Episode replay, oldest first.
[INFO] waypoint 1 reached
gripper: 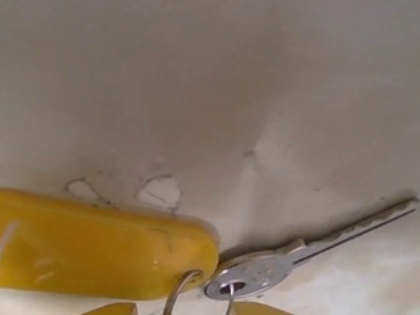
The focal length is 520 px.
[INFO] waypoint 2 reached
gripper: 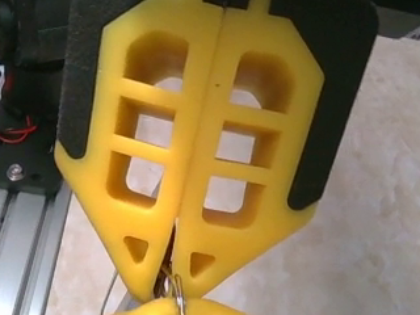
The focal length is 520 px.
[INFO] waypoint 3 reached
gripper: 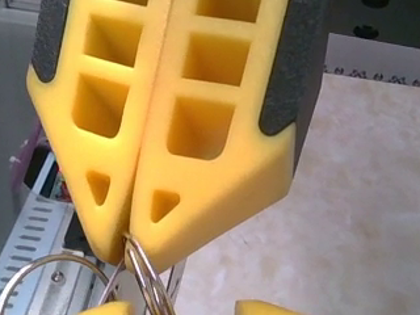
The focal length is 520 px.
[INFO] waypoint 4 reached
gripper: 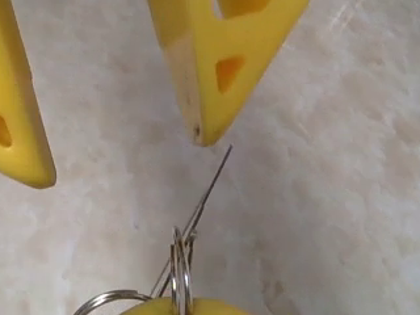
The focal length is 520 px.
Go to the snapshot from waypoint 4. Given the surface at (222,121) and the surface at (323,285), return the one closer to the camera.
The surface at (222,121).
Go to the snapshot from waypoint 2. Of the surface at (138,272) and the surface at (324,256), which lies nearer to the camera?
The surface at (138,272).
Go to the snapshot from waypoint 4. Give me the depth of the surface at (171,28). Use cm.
Around 9.4 cm.
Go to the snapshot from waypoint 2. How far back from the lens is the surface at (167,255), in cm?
Around 10.4 cm.
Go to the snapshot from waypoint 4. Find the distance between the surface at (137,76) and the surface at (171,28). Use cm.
Around 39.7 cm.
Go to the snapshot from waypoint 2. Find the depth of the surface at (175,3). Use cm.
Around 8.5 cm.
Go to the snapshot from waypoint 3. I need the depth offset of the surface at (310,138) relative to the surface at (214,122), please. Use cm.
Around 50.7 cm.
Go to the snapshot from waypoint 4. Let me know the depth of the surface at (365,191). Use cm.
Around 50.3 cm.
